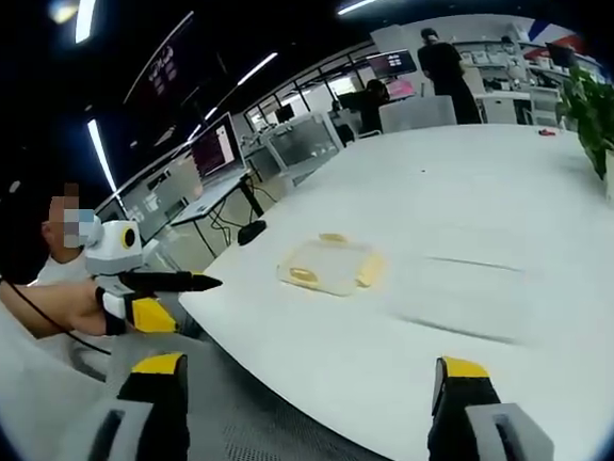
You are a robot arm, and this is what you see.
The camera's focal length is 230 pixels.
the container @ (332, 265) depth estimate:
37.8 centimetres.
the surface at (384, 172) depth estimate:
62.0 centimetres.
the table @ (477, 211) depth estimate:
31.3 centimetres.
